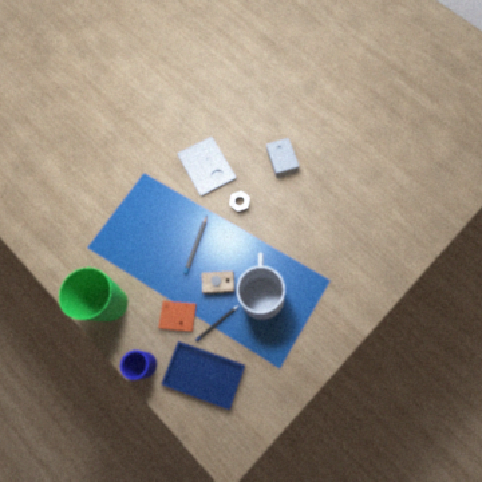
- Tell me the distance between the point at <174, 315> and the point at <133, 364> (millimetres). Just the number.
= 124
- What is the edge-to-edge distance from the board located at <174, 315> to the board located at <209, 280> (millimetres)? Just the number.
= 25
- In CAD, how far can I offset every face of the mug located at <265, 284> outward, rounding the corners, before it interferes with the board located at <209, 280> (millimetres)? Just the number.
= 14
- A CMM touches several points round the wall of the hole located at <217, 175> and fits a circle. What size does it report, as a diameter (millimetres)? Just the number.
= 30
